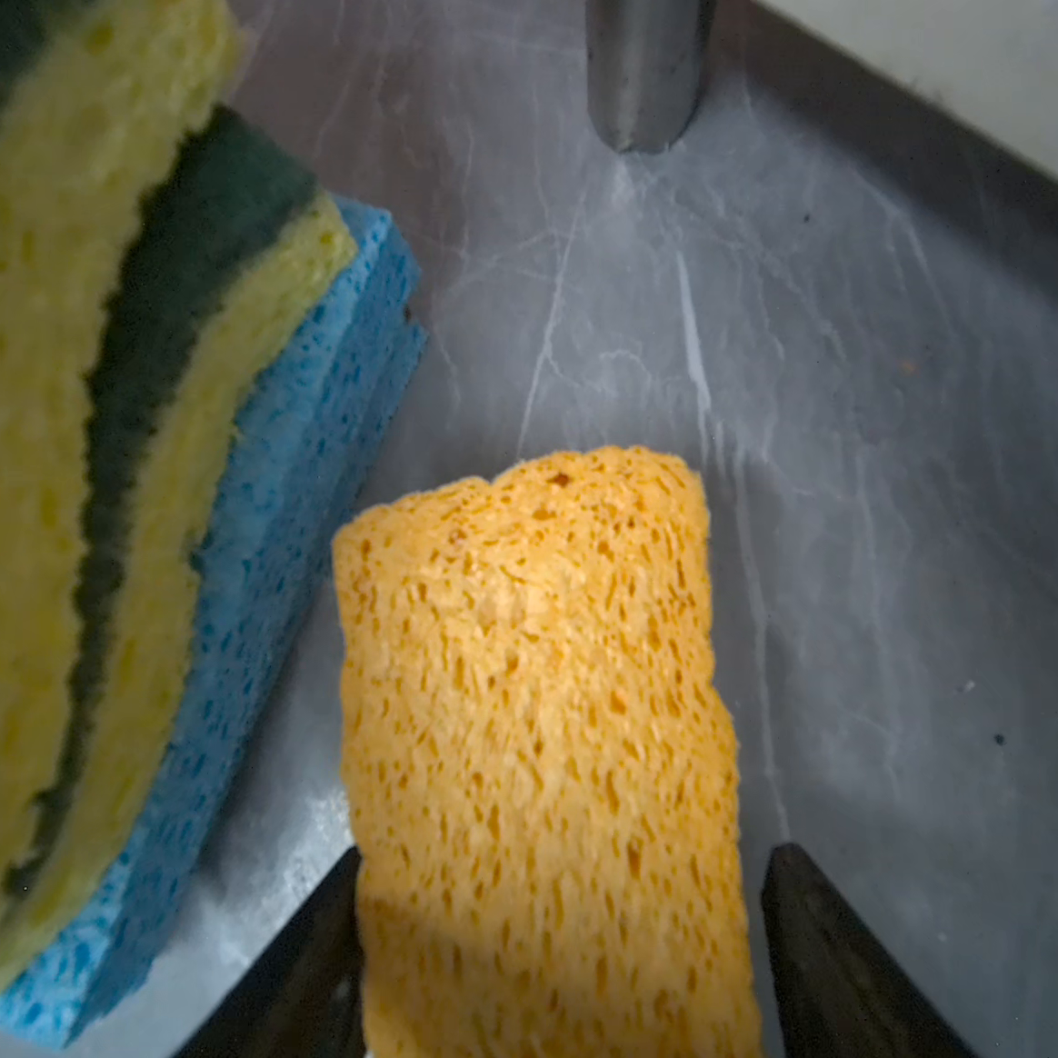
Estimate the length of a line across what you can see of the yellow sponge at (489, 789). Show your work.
Real span ≈ 5.3 cm
Edge pixels: (351, 804), (735, 763)
Apparent span = √((735 - 351)² + (804 - 763)²) = 386 px
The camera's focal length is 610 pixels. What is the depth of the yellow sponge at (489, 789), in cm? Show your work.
Depth = focal length · real span / apparent span = 610 · 5.3 / 386 = 8.4 cm
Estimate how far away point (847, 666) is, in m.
0.115
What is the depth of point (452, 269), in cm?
12.9
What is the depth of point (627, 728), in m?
0.084
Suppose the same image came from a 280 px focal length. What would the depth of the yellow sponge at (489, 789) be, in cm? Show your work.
Depth = focal length · real span / apparent span = 280 · 5.3 / 386 = 3.8 cm
